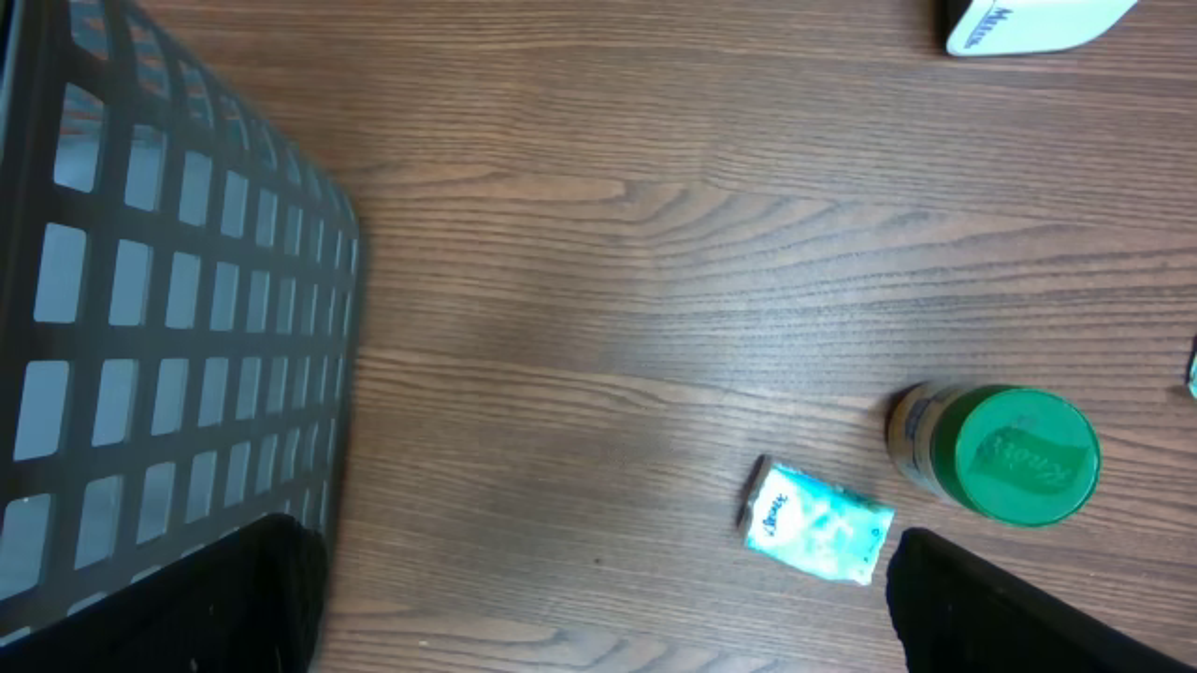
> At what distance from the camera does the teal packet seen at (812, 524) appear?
34.3 centimeters, roughly.
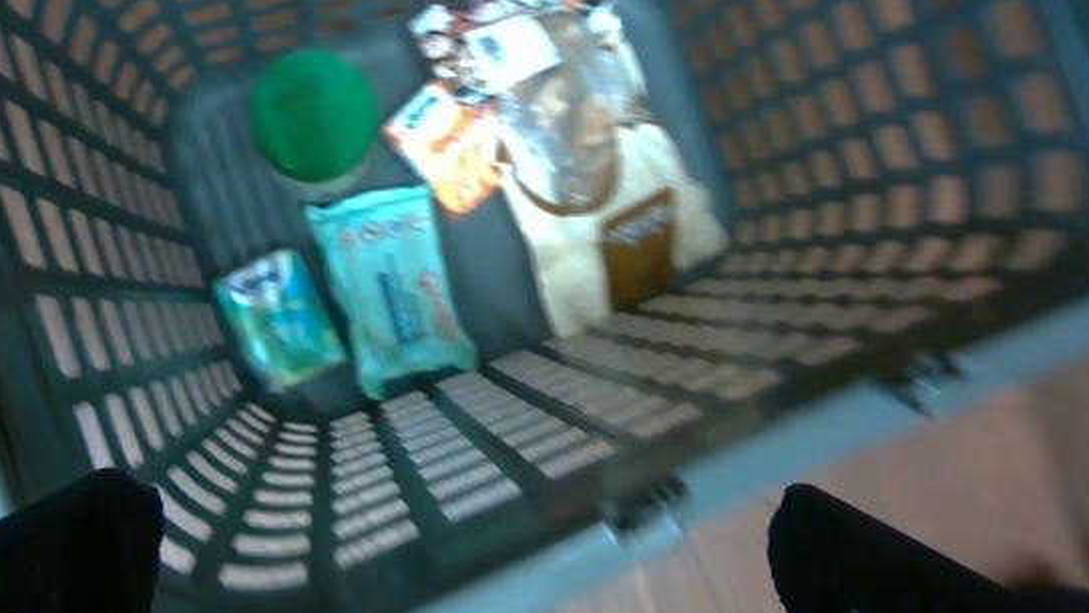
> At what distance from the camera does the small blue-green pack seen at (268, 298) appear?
38.2 centimeters, roughly.
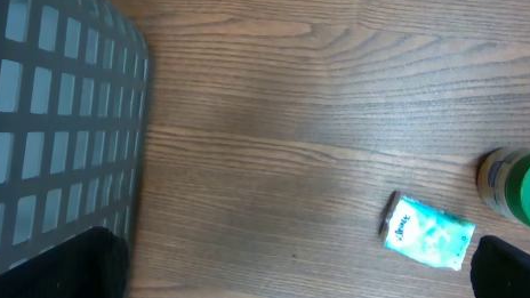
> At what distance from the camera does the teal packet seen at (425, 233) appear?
34.3 centimeters, roughly.
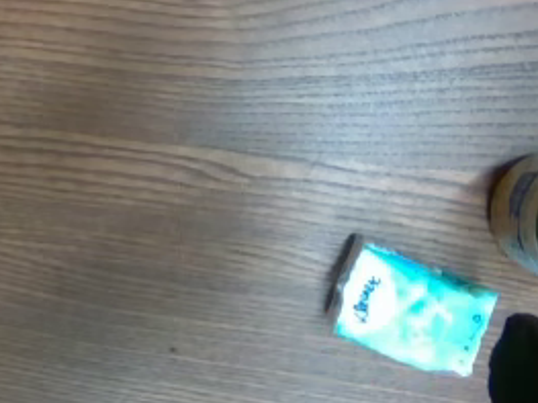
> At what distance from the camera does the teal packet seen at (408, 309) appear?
34.3 centimeters, roughly.
